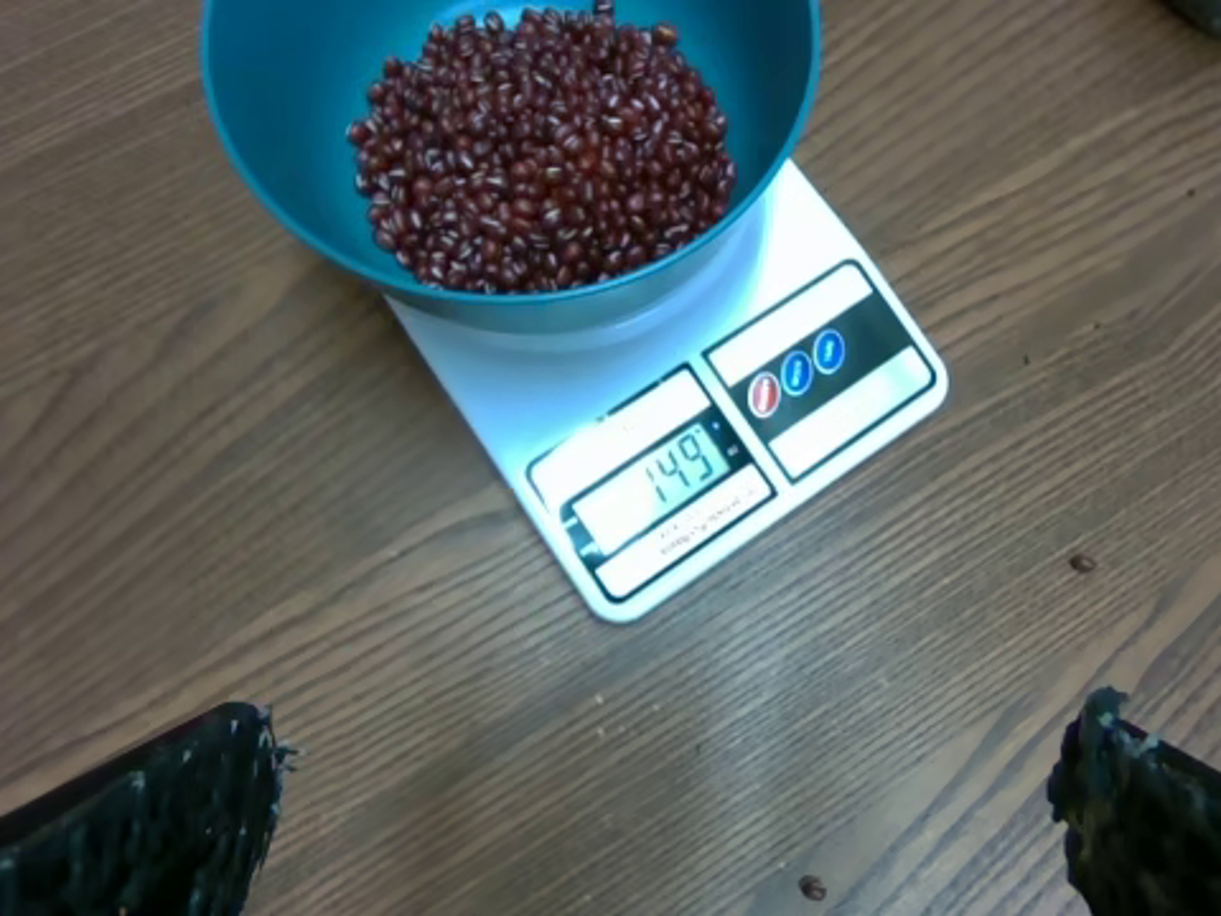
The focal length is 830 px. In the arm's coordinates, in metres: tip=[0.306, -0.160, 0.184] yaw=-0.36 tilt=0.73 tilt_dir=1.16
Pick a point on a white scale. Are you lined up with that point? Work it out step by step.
White scale: pixel (667, 423)
Going straight down, the gripper lands at: (652, 712)
Error right in the picture ≈ 0.004 m
Error up in the picture ≈ 0.094 m
Picture right, in the arm's axes = (cos(yaw), sin(yaw)) = (cos(-0.36), sin(-0.36)) = (0.936, -0.352)
Picture up, in the arm's axes = (-sin(yaw), cos(yaw)) = (0.352, 0.936)
Move = error right × picture right + error up × picture up = 0.004 × (0.936, -0.352) + 0.094 × (0.352, 0.936) = (0.037, 0.087) m
New position = tip + move = (0.306, -0.160) + (0.037, 0.087) = (0.343, -0.073) m
Distance to move = √(0.037² + 0.087²) = 0.095 m
Lined up (within 0.02 m)? 0.095 ≥ 0.02, so no
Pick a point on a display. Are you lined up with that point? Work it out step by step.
Display: pixel (657, 484)
Going straight down, the gripper lands at: (652, 712)
Error right in the picture ≈ 0.000 m
Error up in the picture ≈ 0.074 m
Picture right, in the arm's axes = (cos(yaw), sin(yaw)) = (cos(-0.36), sin(-0.36)) = (0.936, -0.352)
Picture up, in the arm's axes = (-sin(yaw), cos(yaw)) = (0.352, 0.936)
Move = error right × picture right + error up × picture up = 0.000 × (0.936, -0.352) + 0.074 × (0.352, 0.936) = (0.026, 0.069) m
New position = tip + move = (0.306, -0.160) + (0.026, 0.069) = (0.332, -0.091) m
Distance to move = √(0.026² + 0.069²) = 0.074 m
Lined up (within 0.02 m)? 0.074 ≥ 0.02, so no
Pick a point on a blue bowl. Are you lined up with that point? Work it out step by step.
Blue bowl: pixel (296, 52)
Going straight down, the gripper lands at: (652, 712)
Error right in the picture ≈ -0.111 m
Error up in the picture ≈ 0.191 m
Picture right, in the arm's axes = (cos(yaw), sin(yaw)) = (cos(-0.36), sin(-0.36)) = (0.936, -0.352)
Picture up, in the arm's axes = (-sin(yaw), cos(yaw)) = (0.352, 0.936)
Move = error right × picture right + error up × picture up = -0.111 × (0.936, -0.352) + 0.191 × (0.352, 0.936) = (-0.037, 0.218) m
New position = tip + move = (0.306, -0.160) + (-0.037, 0.218) = (0.269, 0.058) m
Distance to move = √((-0.037)² + 0.218²) = 0.221 m
Lined up (within 0.02 m)? 0.221 ≥ 0.02, so no
